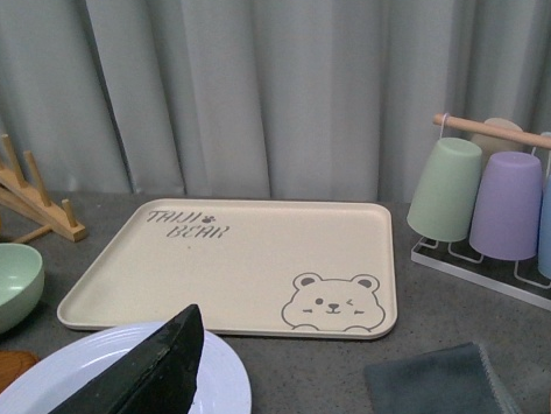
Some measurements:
L/R of the plate at x=224, y=394 w.r.t. gripper = left
forward TCP travel left to the plate at x=224, y=394 (meters) = 0.187
wrist frame vert delta from the tool axis to the plate at x=224, y=394 (meters; count down as positive) = 0.263
